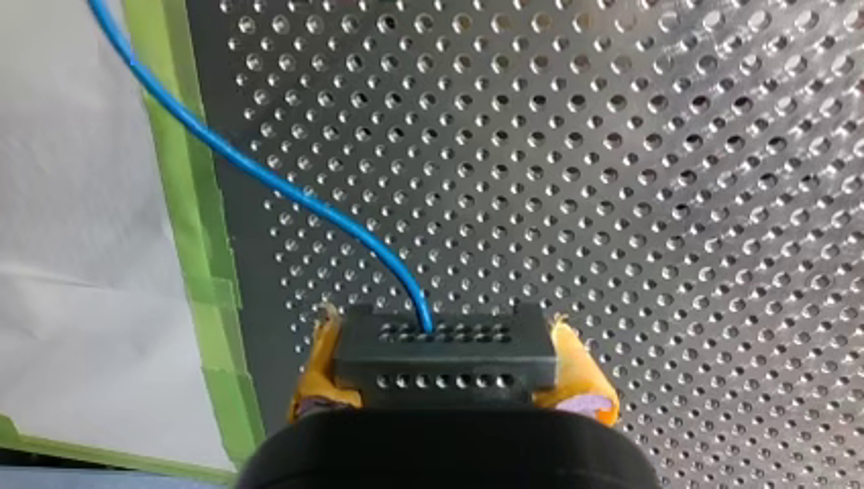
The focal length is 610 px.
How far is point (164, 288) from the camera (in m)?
0.46
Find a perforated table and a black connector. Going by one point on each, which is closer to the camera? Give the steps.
Perforated table: pixel (661, 204), depth ~ 34.3 cm
Black connector: pixel (449, 353), depth ~ 11.4 cm
Compare the depths: 11.4 < 34.3
Closer to the camera: black connector
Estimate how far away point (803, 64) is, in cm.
29.2
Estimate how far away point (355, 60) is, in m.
0.34
